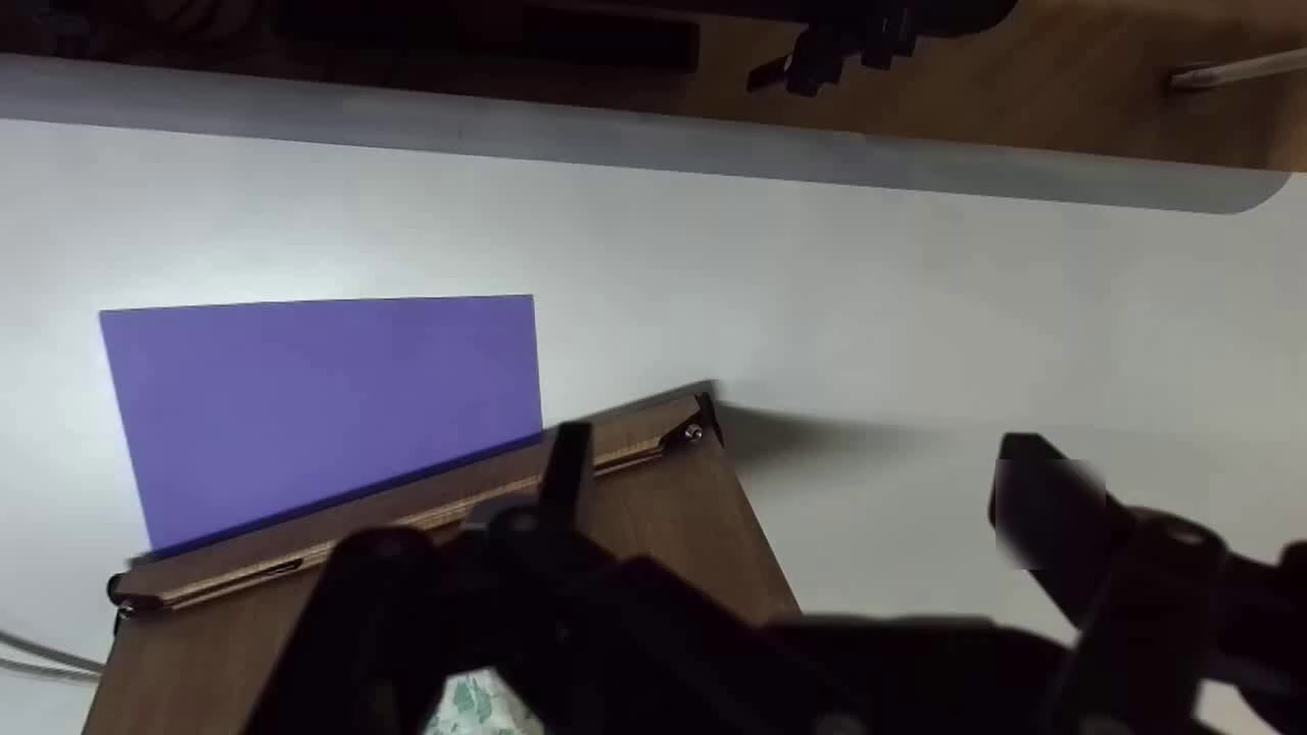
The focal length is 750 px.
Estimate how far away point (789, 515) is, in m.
0.577
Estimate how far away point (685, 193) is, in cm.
49.3
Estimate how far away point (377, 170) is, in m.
0.456
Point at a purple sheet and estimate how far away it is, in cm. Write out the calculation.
Pixel: (292, 401)
Edges: (125, 432), (534, 341)
Apparent span = √((534 − 125)² + (432 − 341)²) = 419 px
Physical span ≈ 26.2 cm
Depth = focal length × physical span ÷ apparent span = 750 × 26.2 ÷ 419 = 46.9 cm
